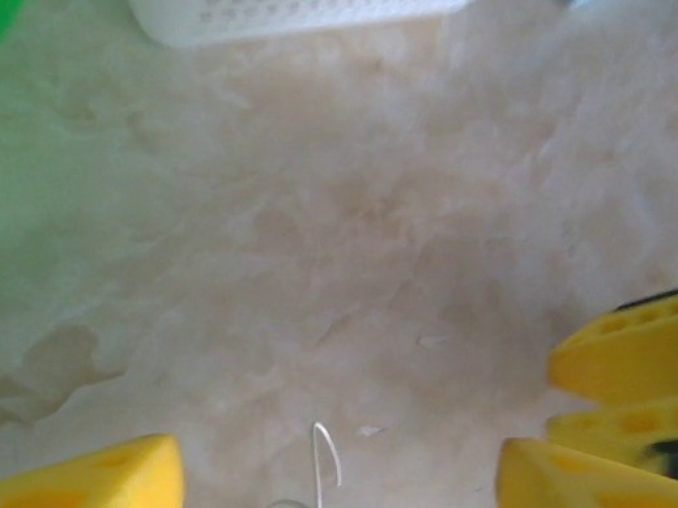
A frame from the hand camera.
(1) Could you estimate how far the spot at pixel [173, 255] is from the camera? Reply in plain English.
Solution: The scene depth at the spot at pixel [173, 255] is 21.5 centimetres.
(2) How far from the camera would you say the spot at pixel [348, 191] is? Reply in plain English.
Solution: From the viewpoint of this photo, the spot at pixel [348, 191] is 25.5 centimetres away.
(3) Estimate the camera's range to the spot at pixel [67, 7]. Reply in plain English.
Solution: The z-distance from the camera to the spot at pixel [67, 7] is 23.2 centimetres.
